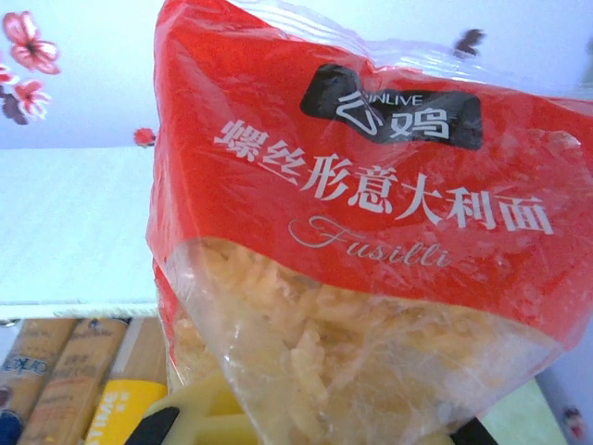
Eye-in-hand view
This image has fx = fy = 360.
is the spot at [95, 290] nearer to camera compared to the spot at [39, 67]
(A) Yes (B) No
(A) Yes
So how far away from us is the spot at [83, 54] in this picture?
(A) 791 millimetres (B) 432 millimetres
(B) 432 millimetres
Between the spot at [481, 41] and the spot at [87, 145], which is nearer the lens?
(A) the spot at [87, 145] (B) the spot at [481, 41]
(B) the spot at [481, 41]
